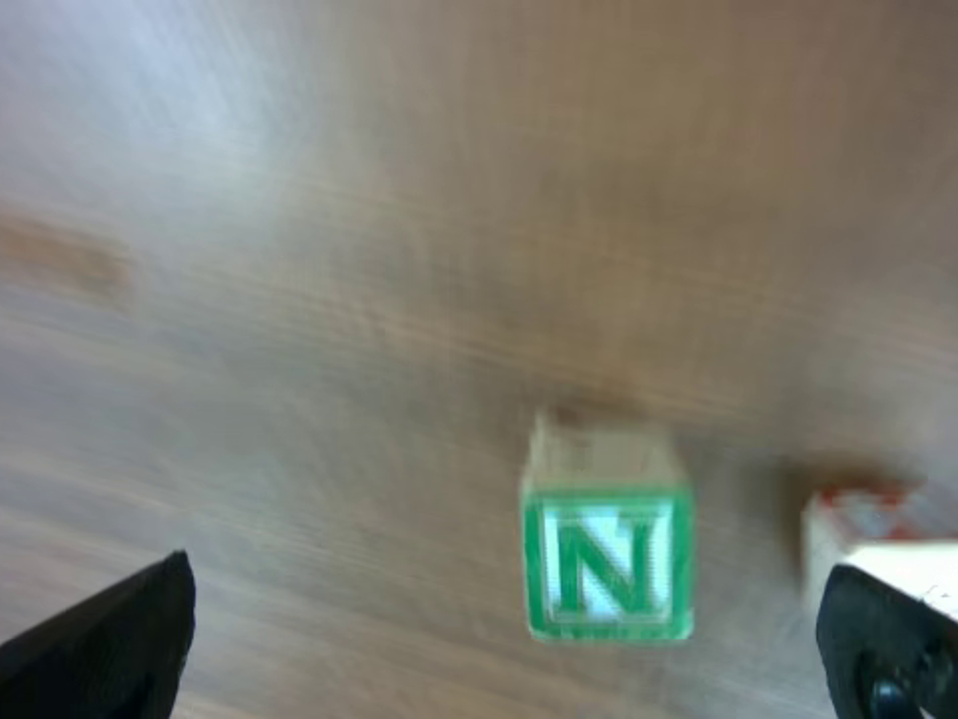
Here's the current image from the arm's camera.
Input: What's the depth of the pale wooden alphabet-cube tower @ 607,502 in this frame? Use a full sentence.
Output: Looking through the camera, the pale wooden alphabet-cube tower @ 607,502 is about 112 mm away.
Input: To get my fingers lined up with the pale wooden alphabet-cube tower @ 607,502, which way and how far do I move sideways? Use a full sentence.
Output: With respect to the gripper tips, the lateral displacement of the pale wooden alphabet-cube tower @ 607,502 is 18 mm right.
